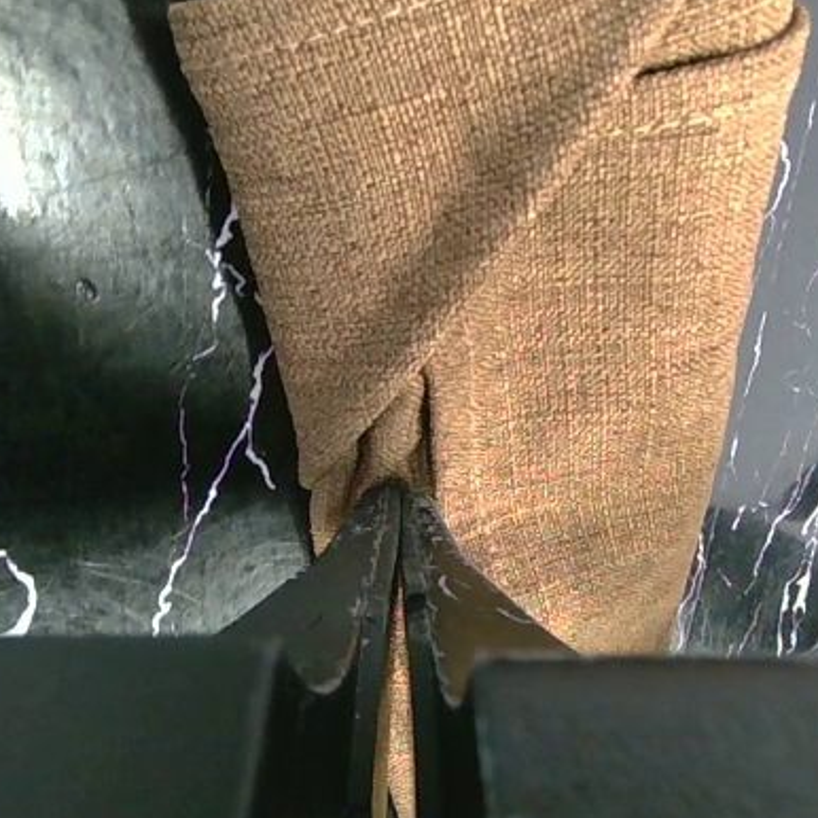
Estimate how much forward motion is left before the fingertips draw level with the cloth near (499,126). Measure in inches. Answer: 0.6 inches
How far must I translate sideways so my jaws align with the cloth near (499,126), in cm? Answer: Right 1.3 centimetres
